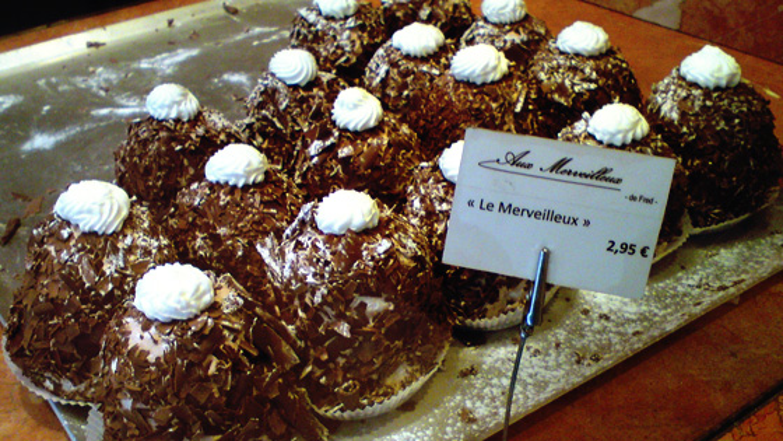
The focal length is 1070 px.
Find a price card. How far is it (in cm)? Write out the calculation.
Pixel: (558, 210)
Opposite edges: (455, 196), (659, 224)
Size in the image = sqrt((659 - 455)^2 + (224 - 196)^2) = 206 px
True size: about 7.1 cm
Depth = focal length * true size / size in the image = 1070 * 7.1 / 206 = 36.9 cm
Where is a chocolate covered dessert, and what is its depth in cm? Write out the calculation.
Pixel: (360, 303)
Opposite edges: (332, 193), (385, 409)
Size in the image = sqrt((385 - 332)^2 + (409 - 193)^2) = 222 px
True size: about 9.0 cm
Depth = focal length * true size / size in the image = 1070 * 9.0 / 222 = 43.4 cm
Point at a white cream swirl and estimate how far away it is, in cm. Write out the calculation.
Pixel: (174, 293)
Opposite edges: (133, 298), (213, 289)
Size in the image = sqrt((213 - 133)^2 + (298 - 289)^2) = 81 px
True size: about 3.0 cm
Depth = focal length * true size / size in the image = 1070 * 3.0 / 81 = 39.6 cm
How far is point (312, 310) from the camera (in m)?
0.431
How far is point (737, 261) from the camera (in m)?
0.549
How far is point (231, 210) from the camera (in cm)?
48.0
